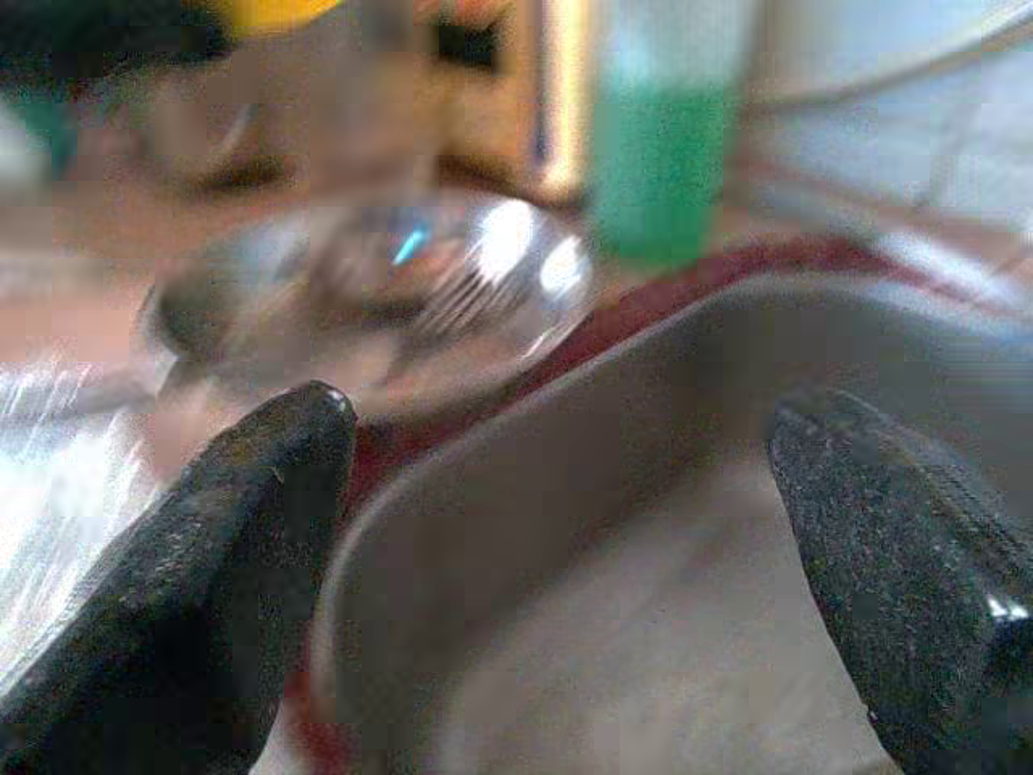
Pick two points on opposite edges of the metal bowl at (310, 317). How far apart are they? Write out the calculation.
True size ≈ 15.2 cm
Endpoints: (150, 335), (591, 286)
Size in the image = √((591 - 150)² + (335 - 286)²) = 444 px
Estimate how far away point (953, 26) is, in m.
0.33
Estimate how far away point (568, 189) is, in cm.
34.3
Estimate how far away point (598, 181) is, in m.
0.32
